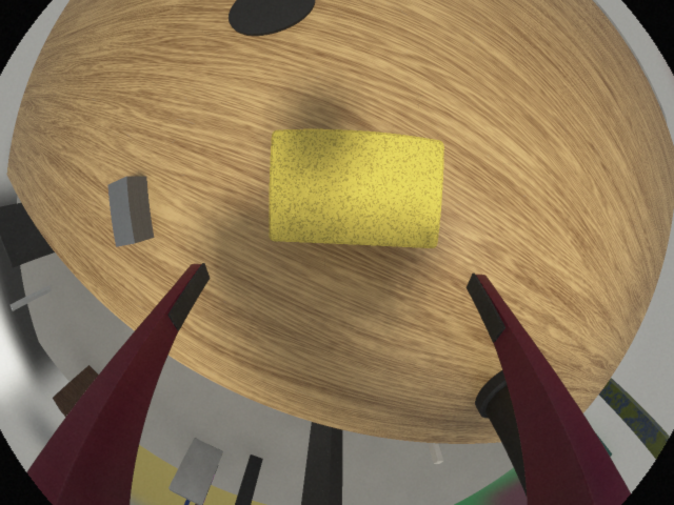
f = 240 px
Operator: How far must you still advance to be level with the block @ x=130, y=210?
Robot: The block @ x=130, y=210: 7.7 cm.
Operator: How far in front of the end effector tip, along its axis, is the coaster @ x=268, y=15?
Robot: Roughly 16.6 cm.
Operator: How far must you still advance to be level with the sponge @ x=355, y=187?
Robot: About 7.2 cm, forward only.
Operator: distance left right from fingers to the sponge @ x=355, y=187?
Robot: Looks like 0.9 cm right.
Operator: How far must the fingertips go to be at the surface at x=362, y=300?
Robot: The fingertips are 11.9 cm from the surface at x=362, y=300.
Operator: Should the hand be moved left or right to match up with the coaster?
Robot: Should be left.
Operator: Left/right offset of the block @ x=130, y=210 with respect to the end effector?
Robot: About 19.2 cm left.
